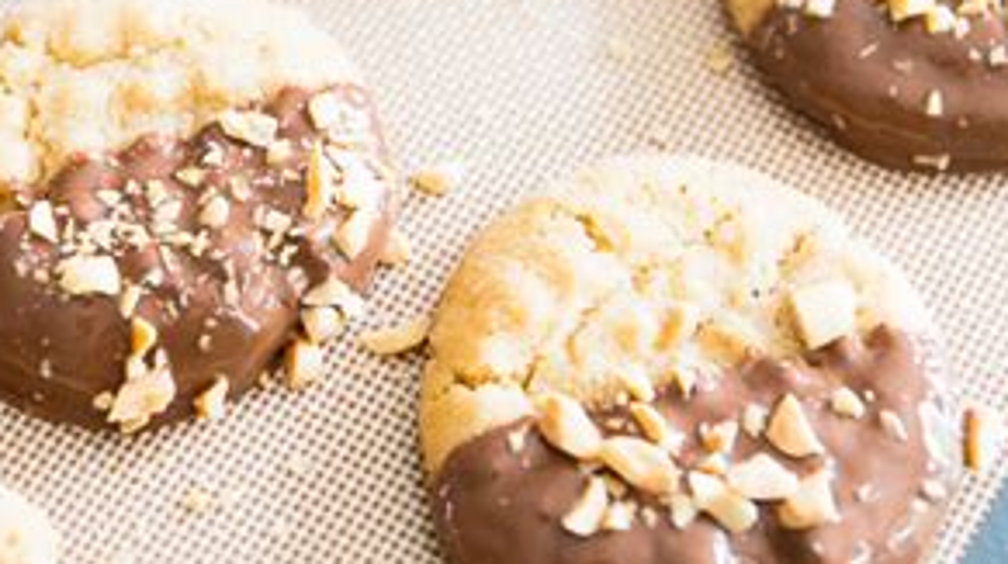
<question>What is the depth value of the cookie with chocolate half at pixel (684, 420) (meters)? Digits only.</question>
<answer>0.470</answer>
